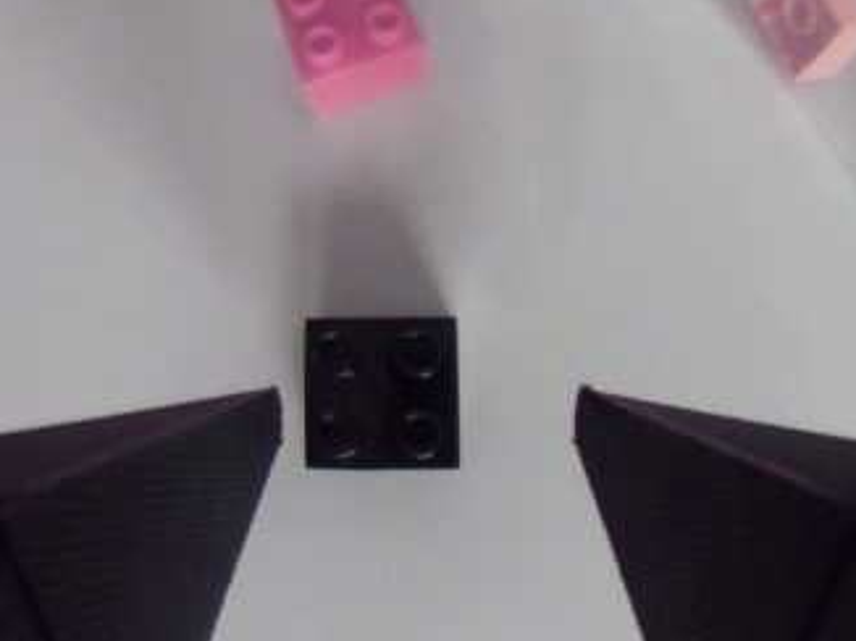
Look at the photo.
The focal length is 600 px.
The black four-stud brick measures 0.030 m across.
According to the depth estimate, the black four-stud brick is 0.116 m from the camera.
